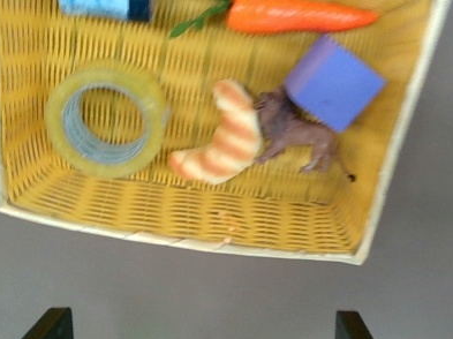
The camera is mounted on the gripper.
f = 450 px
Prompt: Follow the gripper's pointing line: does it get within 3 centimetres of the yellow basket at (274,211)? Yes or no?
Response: no

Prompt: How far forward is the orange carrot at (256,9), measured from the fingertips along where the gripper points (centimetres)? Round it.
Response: Approx. 25 centimetres.

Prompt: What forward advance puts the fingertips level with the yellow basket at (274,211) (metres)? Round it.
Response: It's 0.33 metres.

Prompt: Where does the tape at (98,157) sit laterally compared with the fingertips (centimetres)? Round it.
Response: For the tape at (98,157): 13 centimetres to the left.

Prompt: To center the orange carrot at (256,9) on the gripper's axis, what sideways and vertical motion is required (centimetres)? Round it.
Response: In the gripper frame, pointing the fingers straight at the orange carrot at (256,9) calls for a shift of 3 centimetres to the right and 16 centimetres up.

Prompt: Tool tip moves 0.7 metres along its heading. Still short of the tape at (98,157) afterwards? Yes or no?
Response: no

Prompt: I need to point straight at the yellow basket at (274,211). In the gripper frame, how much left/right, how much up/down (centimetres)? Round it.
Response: The sideways and vertical offset from the gripper's axis to the yellow basket at (274,211) is 6 centimetres to the right and 4 centimetres down.

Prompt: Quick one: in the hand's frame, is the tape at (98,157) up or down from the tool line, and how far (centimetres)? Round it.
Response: For the arm to point straight at the tape at (98,157), its up/down shift in the gripper frame is 3 centimetres up.

